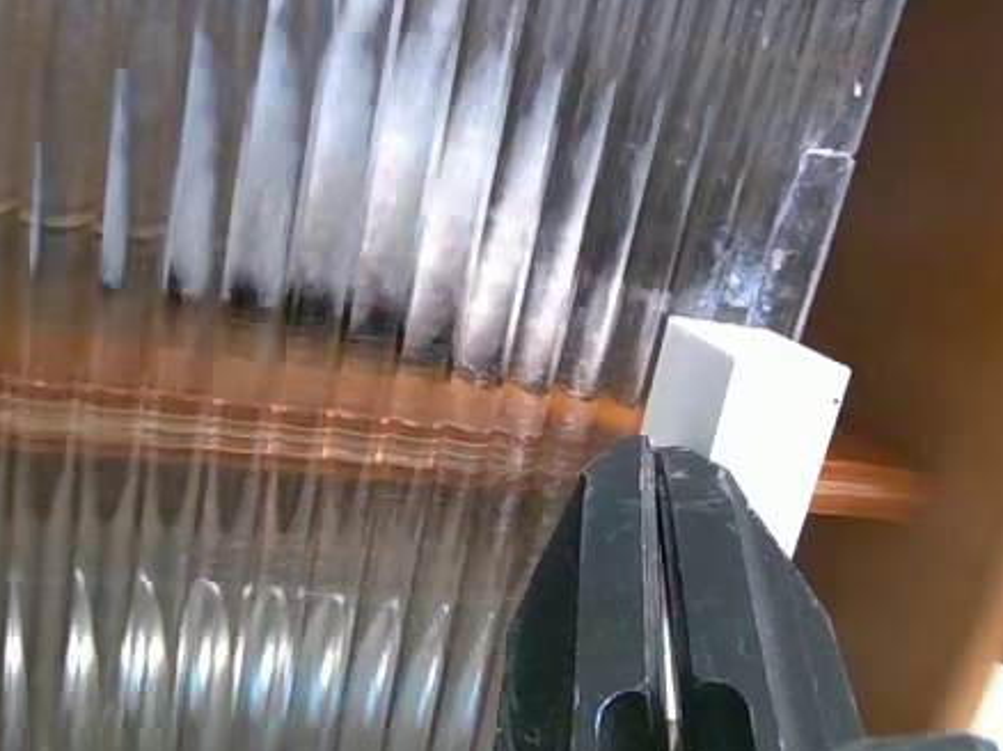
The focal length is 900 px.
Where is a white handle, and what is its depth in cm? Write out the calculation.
Location: (752, 420)
Opposite edges: (648, 398), (824, 457)
Apparent size = sqrt((824 - 648)**2 + (457 - 398)**2) = 186 px
True size ~ 2.4 cm
Depth = focal length * true size / apparent size = 900 * 2.4 / 186 = 11.6 cm
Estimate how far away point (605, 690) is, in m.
0.069
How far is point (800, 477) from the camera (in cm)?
11.5
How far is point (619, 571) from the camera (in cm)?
8.1
